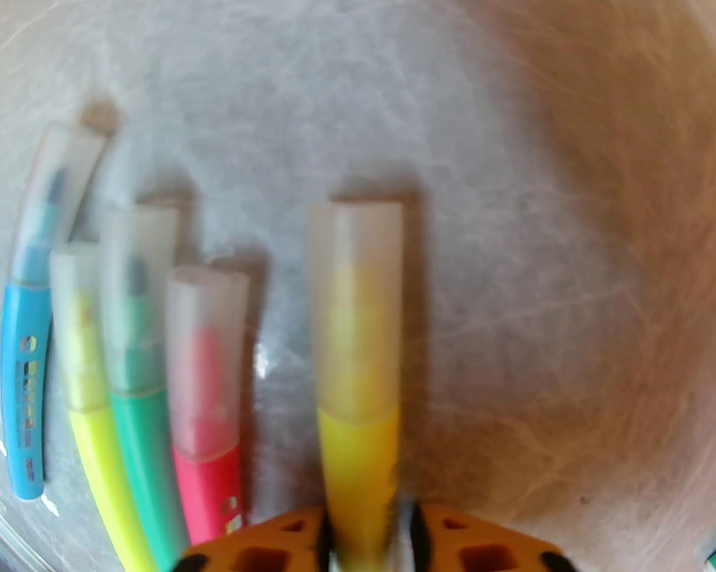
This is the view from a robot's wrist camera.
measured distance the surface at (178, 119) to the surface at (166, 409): 59 mm
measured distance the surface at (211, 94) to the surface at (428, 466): 91 mm
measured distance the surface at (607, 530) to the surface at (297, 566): 98 mm
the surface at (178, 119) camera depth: 67 mm
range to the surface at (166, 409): 72 mm
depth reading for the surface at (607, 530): 87 mm
